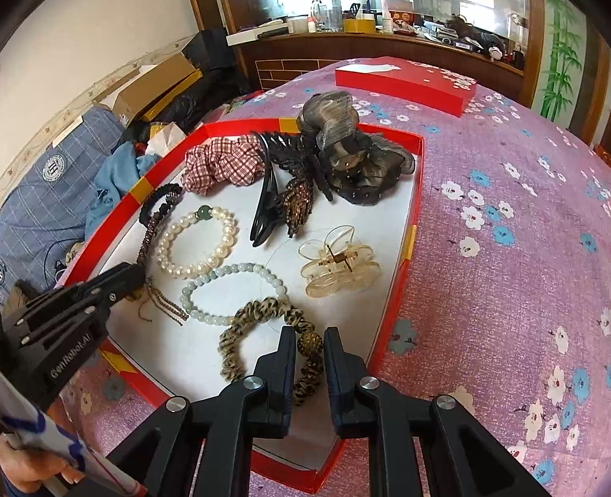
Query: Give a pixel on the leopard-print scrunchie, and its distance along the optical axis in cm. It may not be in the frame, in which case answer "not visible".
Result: x=246, y=318, 13.3 cm
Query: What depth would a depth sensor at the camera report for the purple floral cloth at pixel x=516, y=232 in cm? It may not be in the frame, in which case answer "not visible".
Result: 16.3
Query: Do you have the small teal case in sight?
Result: no
